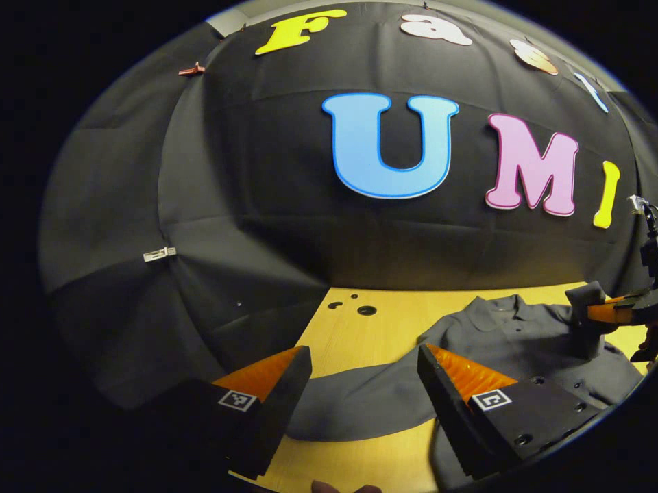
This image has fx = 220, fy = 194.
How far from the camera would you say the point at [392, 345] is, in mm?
Seen from the camera, the point at [392, 345] lies at a depth of 412 mm.
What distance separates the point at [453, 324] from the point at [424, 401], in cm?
A string stretched from the point at [453, 324] to the point at [424, 401] would measure 26.8 cm.
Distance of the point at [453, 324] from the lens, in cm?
The point at [453, 324] has a depth from the camera of 44.6 cm.
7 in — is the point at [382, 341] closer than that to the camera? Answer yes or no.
No.
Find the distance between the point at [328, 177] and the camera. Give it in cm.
In camera coordinates, the point at [328, 177] has a depth of 52.0 cm.
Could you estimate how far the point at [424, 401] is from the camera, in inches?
In this image, the depth of the point at [424, 401] is roughly 9.5 in.
